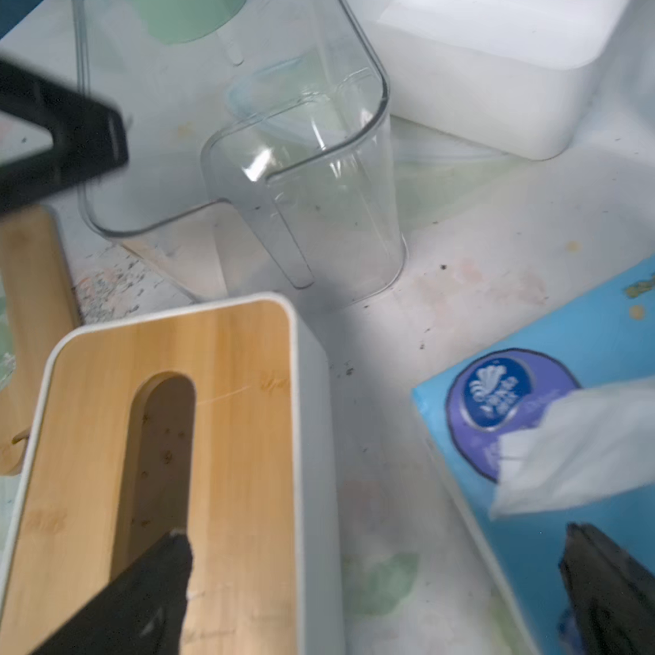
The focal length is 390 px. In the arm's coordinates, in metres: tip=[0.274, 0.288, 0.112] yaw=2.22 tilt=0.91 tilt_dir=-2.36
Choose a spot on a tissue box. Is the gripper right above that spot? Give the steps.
Tissue box: at (228, 442)
Spot straight below the gripper: (402, 529)
Error right in the image ≈ -0.058 m
Error up in the image ≈ 0.028 m
Image right, in the arm's axes = (cos(yaw), sin(yaw)) = (cos(2.22), sin(2.22)) = (-0.605, 0.797)
Image up, in the arm's axes = (-sin(yaw), cos(yaw)) = (-0.797, -0.605)
Move = error right * image right + error up * image up = -0.058 * (-0.605, 0.797) + 0.028 * (-0.797, -0.605) = (0.013, -0.063) m
New position = tip + move = (0.274, 0.288) + (0.013, -0.063) = (0.287, 0.225) m
Distance to move = sqrt(0.013^2 + (-0.063)^2) = 0.064 m
Lined up (within 0.02 m)? 0.064 >= 0.02, so no
